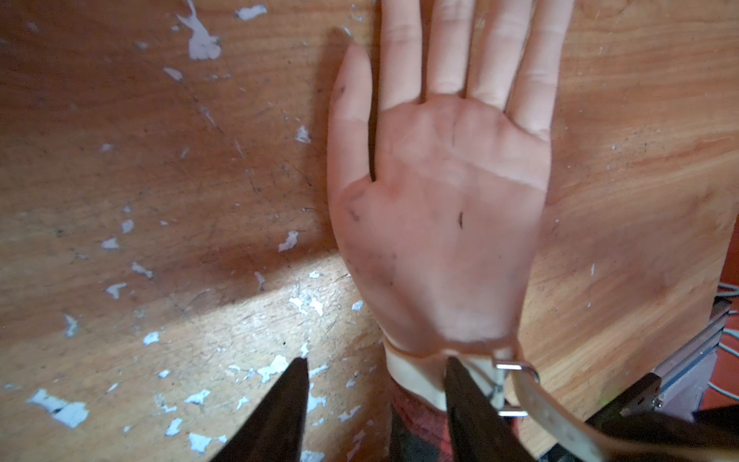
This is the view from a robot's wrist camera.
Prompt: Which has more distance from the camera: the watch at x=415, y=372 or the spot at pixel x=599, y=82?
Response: the spot at pixel x=599, y=82

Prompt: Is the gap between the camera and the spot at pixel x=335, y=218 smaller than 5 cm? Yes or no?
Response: no

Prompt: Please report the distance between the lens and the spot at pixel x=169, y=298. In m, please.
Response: around 0.105 m

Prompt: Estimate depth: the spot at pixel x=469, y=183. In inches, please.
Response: around 4.1 in

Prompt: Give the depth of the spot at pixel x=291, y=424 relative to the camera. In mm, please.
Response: around 81 mm

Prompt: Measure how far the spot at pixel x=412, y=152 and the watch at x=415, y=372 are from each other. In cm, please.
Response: around 8.5 cm

